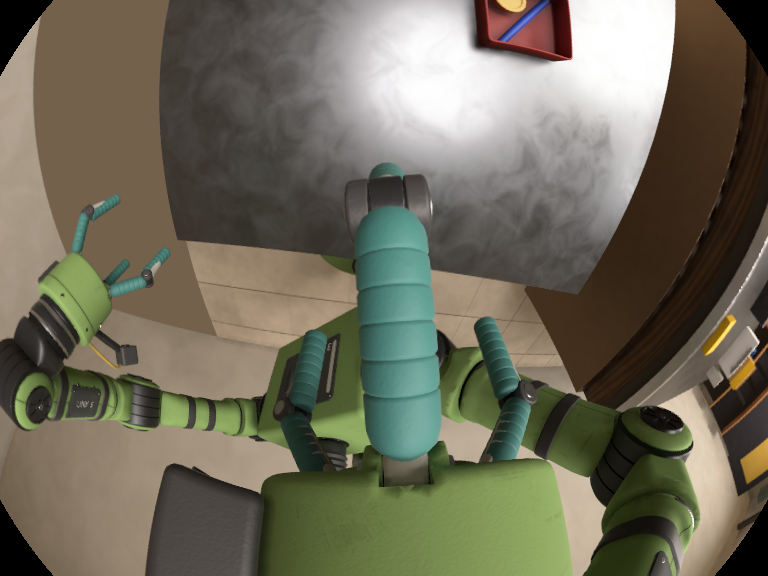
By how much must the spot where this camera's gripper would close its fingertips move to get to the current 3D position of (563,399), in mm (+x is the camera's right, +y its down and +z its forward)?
(171, 108, 70)

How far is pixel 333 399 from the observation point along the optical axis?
0.359 metres

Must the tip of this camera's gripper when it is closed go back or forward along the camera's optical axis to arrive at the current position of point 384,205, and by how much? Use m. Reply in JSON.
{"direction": "back", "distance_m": 0.087}

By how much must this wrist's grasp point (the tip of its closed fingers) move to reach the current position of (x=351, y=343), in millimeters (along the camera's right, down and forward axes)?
(-60, 89, 291)

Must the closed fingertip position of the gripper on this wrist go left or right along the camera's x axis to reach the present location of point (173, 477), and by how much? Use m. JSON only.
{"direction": "left", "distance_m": 0.047}

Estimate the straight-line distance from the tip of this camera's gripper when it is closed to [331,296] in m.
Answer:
1.545

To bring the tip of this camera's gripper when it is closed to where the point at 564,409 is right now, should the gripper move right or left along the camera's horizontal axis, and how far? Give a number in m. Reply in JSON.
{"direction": "right", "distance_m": 0.161}

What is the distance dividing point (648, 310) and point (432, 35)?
0.951 meters

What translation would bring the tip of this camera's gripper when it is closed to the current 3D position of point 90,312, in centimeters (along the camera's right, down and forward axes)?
(-27.7, 2.0, 0.0)

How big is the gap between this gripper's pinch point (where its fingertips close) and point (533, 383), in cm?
21.8

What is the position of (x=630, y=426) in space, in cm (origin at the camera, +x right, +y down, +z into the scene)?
(20.2, 11.4, 12.7)

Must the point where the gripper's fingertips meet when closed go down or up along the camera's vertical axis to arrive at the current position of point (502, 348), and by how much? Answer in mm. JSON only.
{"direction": "down", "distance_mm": 29}

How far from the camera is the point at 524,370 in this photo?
2212mm

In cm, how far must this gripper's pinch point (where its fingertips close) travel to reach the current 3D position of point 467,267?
37.1

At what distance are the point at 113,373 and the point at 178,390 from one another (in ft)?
2.521

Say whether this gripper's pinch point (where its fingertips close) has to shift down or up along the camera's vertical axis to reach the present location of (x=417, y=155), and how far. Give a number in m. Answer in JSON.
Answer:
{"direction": "up", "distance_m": 0.192}

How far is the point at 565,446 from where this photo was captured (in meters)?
0.167

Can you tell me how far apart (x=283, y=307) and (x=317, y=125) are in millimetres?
1549

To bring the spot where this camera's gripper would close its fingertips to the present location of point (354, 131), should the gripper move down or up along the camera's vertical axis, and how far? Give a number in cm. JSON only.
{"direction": "up", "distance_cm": 21.9}

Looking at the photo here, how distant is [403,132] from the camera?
0.323m
